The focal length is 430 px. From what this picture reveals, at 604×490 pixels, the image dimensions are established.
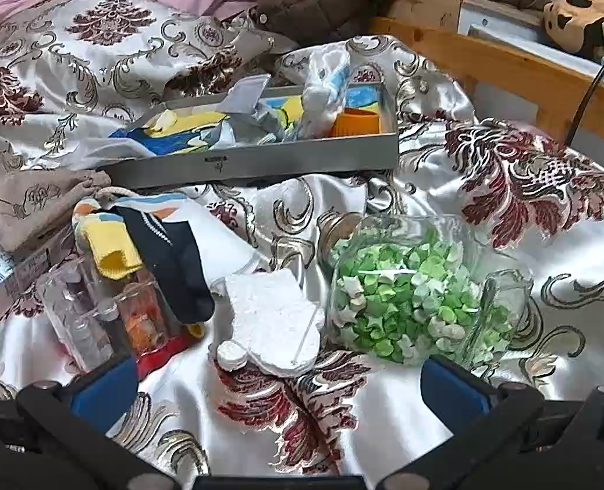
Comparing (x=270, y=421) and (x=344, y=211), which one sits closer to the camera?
(x=270, y=421)

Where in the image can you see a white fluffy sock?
[273, 321]

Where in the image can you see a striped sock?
(111, 233)

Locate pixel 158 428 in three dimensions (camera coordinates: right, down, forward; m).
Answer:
(-0.080, 0.101, 0.218)

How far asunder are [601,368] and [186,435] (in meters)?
0.239

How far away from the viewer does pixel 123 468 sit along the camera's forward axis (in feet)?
0.188

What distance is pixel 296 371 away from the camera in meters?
0.249

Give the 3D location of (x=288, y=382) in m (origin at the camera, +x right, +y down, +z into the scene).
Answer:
(-0.008, 0.082, 0.253)

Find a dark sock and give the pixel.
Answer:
(171, 269)

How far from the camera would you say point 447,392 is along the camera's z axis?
10.9 cm

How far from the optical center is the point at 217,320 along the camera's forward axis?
0.296 meters

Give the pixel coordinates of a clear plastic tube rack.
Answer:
(111, 313)

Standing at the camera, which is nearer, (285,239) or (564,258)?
(564,258)

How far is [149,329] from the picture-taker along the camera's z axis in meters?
0.260

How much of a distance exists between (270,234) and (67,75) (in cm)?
53.2

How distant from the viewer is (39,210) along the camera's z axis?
0.354 m

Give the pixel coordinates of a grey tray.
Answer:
(262, 159)

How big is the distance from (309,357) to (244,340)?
0.043m

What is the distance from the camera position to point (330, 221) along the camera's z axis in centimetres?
35.5

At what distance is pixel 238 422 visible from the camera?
0.738 ft

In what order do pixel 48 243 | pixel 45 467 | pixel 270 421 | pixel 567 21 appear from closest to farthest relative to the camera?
pixel 45 467
pixel 270 421
pixel 48 243
pixel 567 21

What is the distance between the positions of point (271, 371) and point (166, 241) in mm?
105

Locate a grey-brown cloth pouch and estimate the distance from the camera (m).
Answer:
(37,203), 0.359 m
